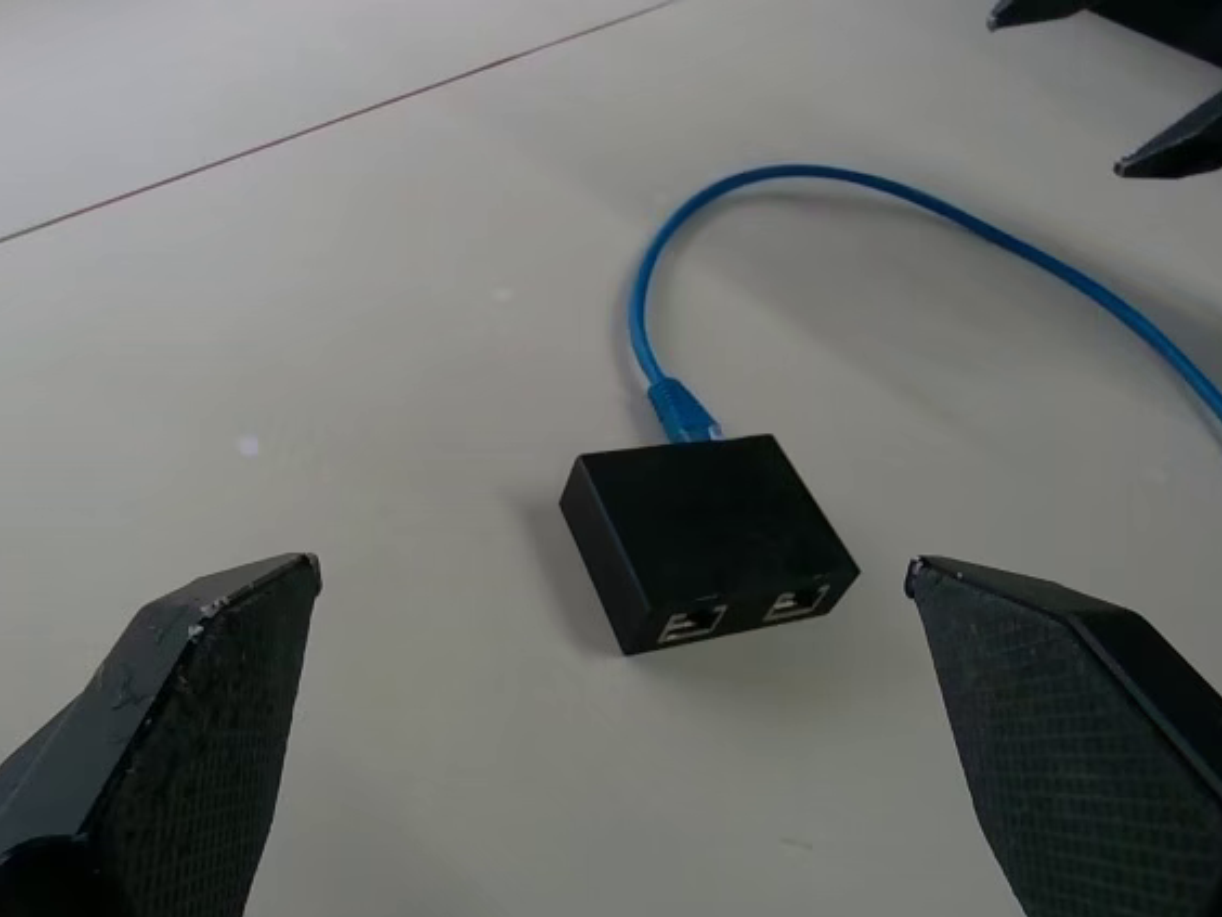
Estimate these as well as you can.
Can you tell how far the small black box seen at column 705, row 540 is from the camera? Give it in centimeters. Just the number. 18.2
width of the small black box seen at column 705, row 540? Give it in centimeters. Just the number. 5.5
